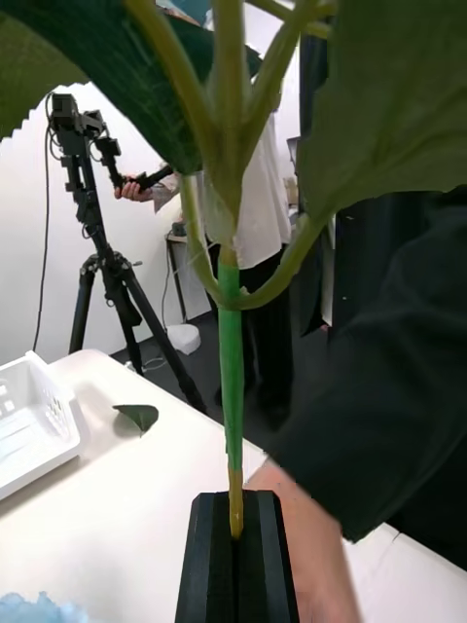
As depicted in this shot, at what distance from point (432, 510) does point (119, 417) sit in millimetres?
562

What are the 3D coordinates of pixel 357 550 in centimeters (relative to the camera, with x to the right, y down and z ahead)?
(15.4, 28.3, 45.1)

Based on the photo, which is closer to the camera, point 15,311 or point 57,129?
point 57,129

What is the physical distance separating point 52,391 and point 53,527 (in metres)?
0.256

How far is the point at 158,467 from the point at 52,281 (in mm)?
1842

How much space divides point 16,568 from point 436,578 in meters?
0.513

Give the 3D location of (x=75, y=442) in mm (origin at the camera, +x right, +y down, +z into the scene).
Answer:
(-264, 223, 655)

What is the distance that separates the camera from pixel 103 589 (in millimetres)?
453

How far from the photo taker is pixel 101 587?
0.455 meters

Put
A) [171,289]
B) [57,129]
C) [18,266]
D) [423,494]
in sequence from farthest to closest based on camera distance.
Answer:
[171,289], [18,266], [57,129], [423,494]

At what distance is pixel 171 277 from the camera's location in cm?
282.0

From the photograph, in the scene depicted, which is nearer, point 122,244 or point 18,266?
point 18,266

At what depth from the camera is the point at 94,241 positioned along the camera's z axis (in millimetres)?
1092

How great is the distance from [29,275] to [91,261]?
1113 millimetres

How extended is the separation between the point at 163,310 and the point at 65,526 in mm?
2318

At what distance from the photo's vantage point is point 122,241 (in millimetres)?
2471

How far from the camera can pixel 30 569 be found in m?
0.490

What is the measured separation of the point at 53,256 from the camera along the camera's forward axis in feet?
7.042

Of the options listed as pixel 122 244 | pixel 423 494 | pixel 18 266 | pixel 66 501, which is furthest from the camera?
pixel 122 244

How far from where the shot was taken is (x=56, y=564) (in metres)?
0.492

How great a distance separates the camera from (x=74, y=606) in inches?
14.47

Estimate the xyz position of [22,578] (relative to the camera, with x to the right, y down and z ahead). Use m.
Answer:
(-0.261, 0.338, 0.481)

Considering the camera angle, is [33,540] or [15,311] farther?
[15,311]
